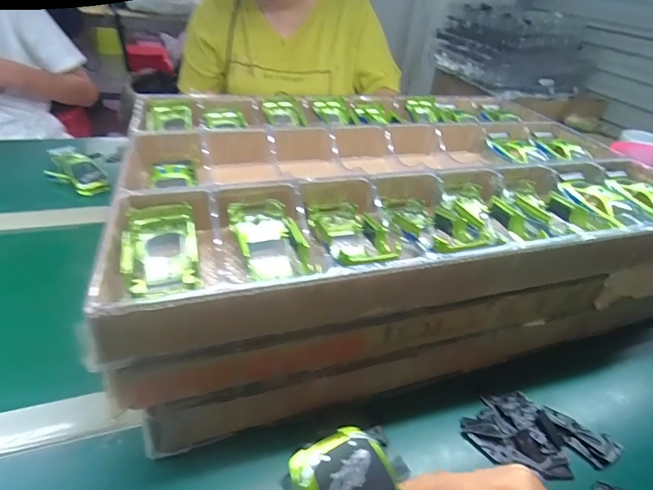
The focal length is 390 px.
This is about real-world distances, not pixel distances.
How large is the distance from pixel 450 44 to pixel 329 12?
0.793 m

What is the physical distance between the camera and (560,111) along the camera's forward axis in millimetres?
1228

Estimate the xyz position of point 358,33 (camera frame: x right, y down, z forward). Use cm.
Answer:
(7.8, -50.4, 93.7)

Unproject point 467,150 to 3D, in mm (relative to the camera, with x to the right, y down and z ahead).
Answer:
(222, -149, 610)

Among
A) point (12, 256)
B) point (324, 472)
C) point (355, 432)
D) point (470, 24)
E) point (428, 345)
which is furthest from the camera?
point (470, 24)

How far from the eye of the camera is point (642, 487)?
556 millimetres

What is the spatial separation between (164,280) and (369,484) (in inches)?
8.90

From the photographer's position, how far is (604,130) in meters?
1.154

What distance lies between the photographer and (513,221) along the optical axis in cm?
40.5

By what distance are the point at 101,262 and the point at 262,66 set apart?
77.5cm

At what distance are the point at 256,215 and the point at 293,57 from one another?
0.679 metres

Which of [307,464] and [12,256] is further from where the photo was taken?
[12,256]

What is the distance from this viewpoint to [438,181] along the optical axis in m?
0.434

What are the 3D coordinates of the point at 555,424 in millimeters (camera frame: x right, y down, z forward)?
(218, 171, 367)

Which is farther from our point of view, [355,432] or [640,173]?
[640,173]

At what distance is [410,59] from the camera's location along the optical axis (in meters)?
1.906

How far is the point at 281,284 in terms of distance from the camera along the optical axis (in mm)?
283

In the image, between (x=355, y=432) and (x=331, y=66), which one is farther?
(x=331, y=66)

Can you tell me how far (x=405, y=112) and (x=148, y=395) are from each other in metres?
0.583

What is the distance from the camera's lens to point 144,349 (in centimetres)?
27.8

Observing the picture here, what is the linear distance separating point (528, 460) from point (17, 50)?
1264 mm

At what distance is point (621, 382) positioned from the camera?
52.0 centimetres

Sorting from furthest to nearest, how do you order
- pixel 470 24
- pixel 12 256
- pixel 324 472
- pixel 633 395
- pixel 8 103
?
1. pixel 470 24
2. pixel 8 103
3. pixel 12 256
4. pixel 633 395
5. pixel 324 472
